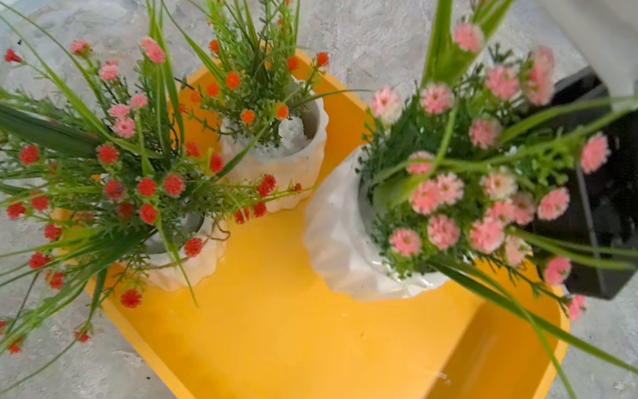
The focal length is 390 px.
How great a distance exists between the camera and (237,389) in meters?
0.310

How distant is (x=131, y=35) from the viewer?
0.423m

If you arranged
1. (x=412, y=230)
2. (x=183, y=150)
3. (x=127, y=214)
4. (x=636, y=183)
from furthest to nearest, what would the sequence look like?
1. (x=183, y=150)
2. (x=127, y=214)
3. (x=412, y=230)
4. (x=636, y=183)

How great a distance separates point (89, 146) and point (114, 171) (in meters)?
0.017

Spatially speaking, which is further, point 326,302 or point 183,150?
point 326,302

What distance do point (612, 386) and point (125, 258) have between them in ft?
1.388

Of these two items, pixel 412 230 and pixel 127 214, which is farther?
pixel 127 214

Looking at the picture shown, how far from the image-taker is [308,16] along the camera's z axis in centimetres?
46.7

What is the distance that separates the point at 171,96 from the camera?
0.259m

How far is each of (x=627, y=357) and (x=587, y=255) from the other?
0.333 m

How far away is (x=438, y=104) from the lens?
14.8 centimetres

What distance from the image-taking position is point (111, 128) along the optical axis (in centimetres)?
21.4

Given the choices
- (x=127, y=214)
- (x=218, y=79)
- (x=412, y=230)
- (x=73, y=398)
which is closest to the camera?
(x=412, y=230)

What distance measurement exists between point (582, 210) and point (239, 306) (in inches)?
10.55

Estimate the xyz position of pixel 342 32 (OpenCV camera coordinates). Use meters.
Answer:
(0.026, -0.181, 0.466)

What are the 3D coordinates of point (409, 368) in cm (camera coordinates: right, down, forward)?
(7.6, 13.6, 33.5)

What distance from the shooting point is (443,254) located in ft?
0.516

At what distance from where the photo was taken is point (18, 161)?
0.634 feet

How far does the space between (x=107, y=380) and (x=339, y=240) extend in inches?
8.77

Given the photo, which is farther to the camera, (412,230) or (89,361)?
(89,361)

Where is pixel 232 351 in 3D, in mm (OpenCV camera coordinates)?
(-72, 118, 320)

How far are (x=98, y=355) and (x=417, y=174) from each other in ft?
0.958

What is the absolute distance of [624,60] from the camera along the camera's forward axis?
0.412 ft
